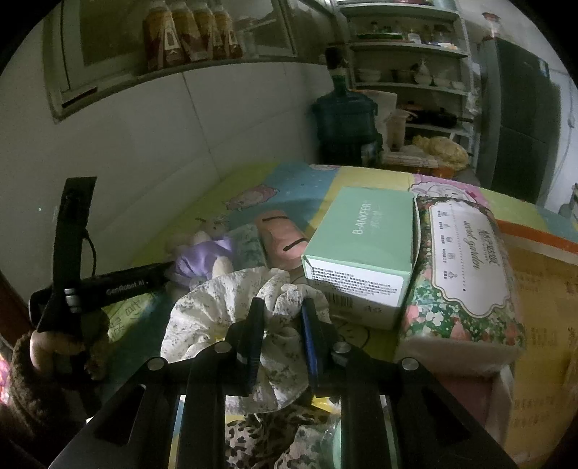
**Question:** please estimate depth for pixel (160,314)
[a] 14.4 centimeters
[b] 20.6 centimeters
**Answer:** [b] 20.6 centimeters

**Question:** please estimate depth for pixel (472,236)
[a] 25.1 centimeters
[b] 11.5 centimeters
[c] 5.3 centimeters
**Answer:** [b] 11.5 centimeters

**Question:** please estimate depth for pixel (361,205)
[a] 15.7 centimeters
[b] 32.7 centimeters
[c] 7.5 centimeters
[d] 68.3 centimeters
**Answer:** [a] 15.7 centimeters

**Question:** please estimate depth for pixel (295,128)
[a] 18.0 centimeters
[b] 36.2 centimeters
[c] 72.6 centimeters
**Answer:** [c] 72.6 centimeters

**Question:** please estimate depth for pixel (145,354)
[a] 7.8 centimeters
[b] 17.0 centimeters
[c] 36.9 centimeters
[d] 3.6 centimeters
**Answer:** [b] 17.0 centimeters

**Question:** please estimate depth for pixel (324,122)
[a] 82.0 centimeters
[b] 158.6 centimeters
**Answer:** [a] 82.0 centimeters

